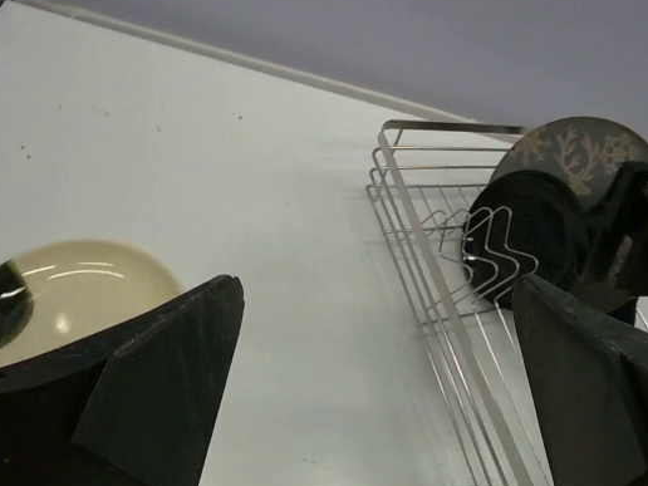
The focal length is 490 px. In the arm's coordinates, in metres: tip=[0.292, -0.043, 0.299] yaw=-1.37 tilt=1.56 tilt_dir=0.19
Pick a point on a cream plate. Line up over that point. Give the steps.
Cream plate: at (79, 284)
Going straight down, the gripper lands at: (241, 477)
Gap right in the image ~ -0.153 m
Gap up in the image ~ 0.129 m
Image right, in the arm's axes = (cos(yaw), sin(yaw)) = (cos(-1.37), sin(-1.37)) = (0.199, -0.980)
Image up, in the arm's axes = (-sin(yaw), cos(yaw)) = (0.980, 0.199)
Move = gap right * image right + gap up * image up = -0.153 * (0.199, -0.980) + 0.129 * (0.980, 0.199) = (0.096, 0.176) m
New position = tip + move = (0.292, -0.043) + (0.096, 0.176) = (0.388, 0.133) m
Length of the move = sqrt(0.096**2 + 0.176**2) = 0.200 m
Lined up before the move (within 0.02 m)? 0.200 >= 0.02, so no
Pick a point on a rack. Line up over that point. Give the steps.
Rack: at (417, 234)
Going straight down, the gripper lands at: (241, 477)
Gap right in the image ~ 0.109 m
Gap up in the image ~ 0.193 m
Image right, in the arm's axes = (cos(yaw), sin(yaw)) = (cos(-1.37), sin(-1.37)) = (0.199, -0.980)
Image up, in the arm's axes = (-sin(yaw), cos(yaw)) = (0.980, 0.199)
Move = gap right * image right + gap up * image up = 0.109 * (0.199, -0.980) + 0.193 * (0.980, 0.199) = (0.211, -0.068) m
New position = tip + move = (0.292, -0.043) + (0.211, -0.068) = (0.503, -0.111) m
Length of the move = sqrt(0.211**2 + (-0.068)**2) = 0.222 m
Lined up before the move (within 0.02 m)? 0.222 >= 0.02, so no
